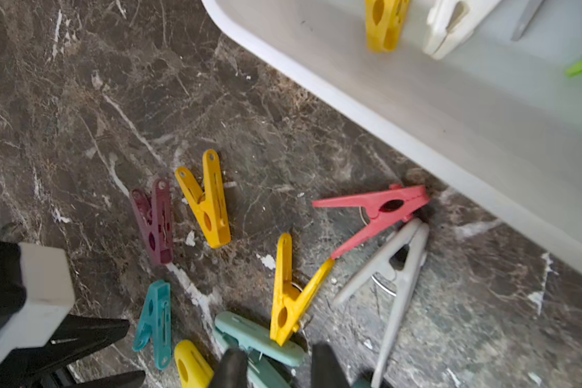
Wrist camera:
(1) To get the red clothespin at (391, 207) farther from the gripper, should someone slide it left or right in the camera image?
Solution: Right
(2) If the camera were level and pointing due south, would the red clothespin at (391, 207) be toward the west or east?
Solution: West
